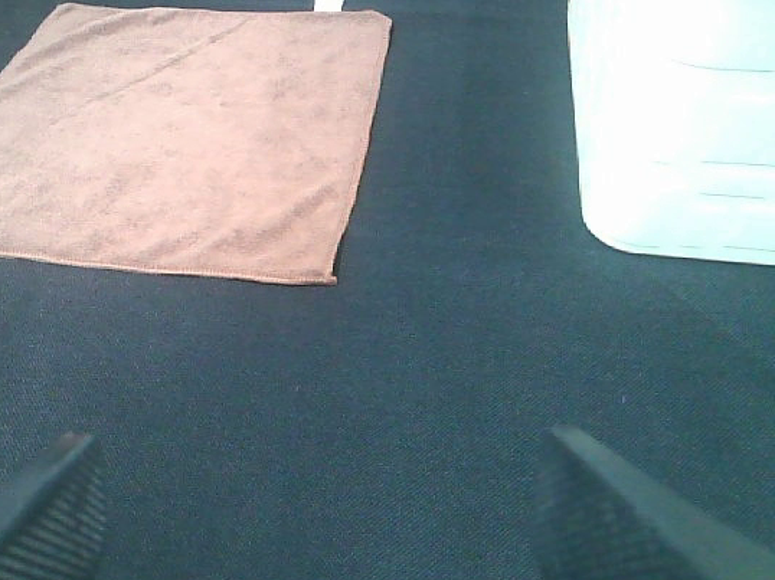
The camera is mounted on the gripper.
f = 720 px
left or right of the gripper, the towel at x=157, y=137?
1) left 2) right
1)
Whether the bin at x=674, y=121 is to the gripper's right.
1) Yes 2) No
1)
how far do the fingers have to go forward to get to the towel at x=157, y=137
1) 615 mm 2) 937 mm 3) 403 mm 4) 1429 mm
3)
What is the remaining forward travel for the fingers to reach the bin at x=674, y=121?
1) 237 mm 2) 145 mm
1)
